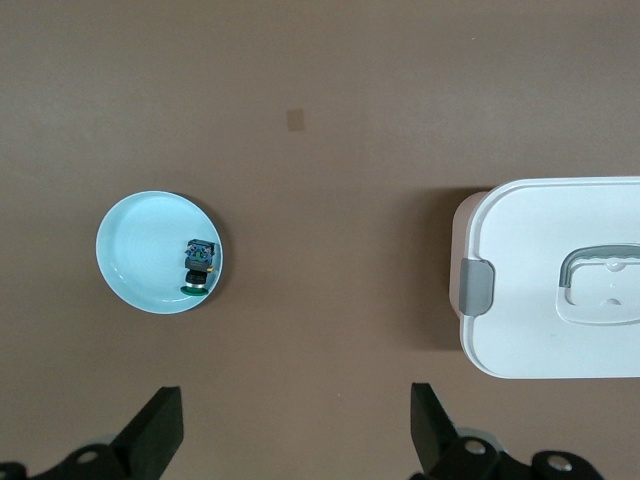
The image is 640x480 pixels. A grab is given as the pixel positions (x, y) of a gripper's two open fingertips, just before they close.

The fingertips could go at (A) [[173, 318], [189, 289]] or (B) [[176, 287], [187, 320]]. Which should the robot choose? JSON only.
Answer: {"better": "B", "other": "finger_hits_object"}

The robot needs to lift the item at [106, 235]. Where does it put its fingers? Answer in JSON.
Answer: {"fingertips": [[179, 279], [199, 309]]}

